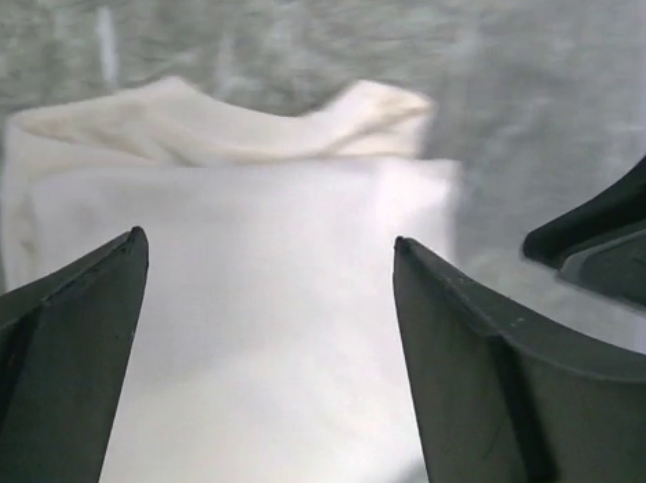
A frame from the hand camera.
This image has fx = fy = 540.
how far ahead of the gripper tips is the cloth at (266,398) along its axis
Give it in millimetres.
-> 14 millimetres
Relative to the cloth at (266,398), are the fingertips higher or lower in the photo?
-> higher
